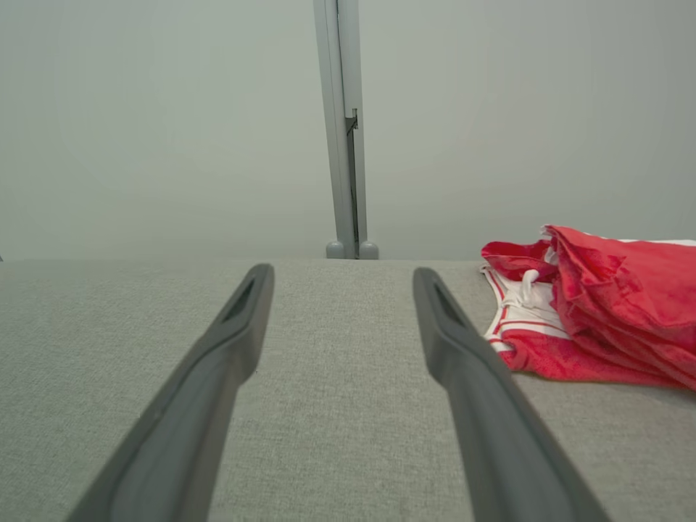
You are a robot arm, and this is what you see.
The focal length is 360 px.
Depth estimate for the spot at (423,208), please. No need to be exact.

Approx. 68 centimeters

For the spot at (141,54) and the spot at (70,352), which is farther from the camera?

The spot at (141,54)

Give me the depth of the spot at (639,161). No need to be exact.

Approx. 58 centimeters

Which of the spot at (40,43) or the spot at (161,356) is the shorter distance from the camera?

The spot at (161,356)

